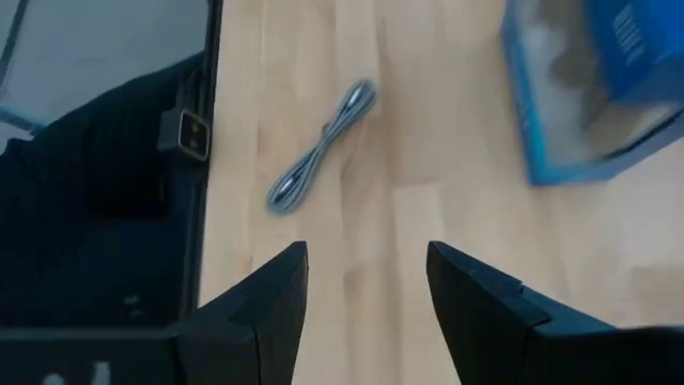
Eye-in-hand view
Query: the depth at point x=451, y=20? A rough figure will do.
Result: 36 centimeters.
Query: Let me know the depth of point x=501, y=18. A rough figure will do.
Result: It's 35 centimeters away.
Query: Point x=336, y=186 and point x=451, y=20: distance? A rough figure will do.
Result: Straight line: 21 centimeters.
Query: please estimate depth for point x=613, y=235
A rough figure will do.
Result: Around 28 centimeters.
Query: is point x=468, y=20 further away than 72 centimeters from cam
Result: Nope.
